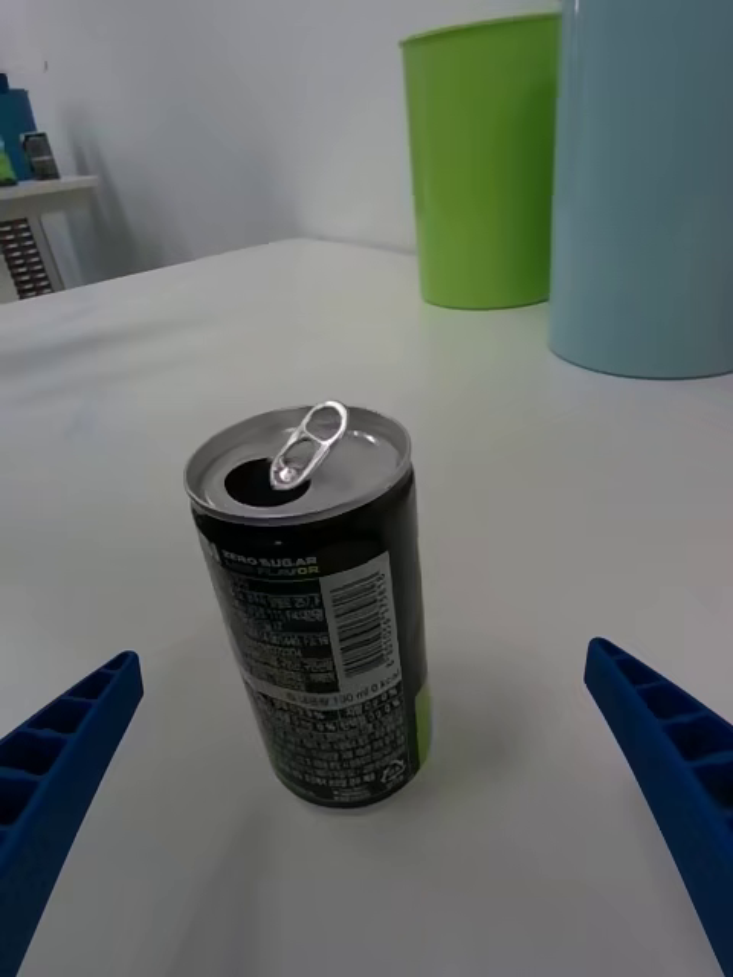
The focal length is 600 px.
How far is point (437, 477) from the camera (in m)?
0.319
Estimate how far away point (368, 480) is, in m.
0.128
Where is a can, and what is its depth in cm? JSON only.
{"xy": [313, 565], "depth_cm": 12.2}
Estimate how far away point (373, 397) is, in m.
0.420
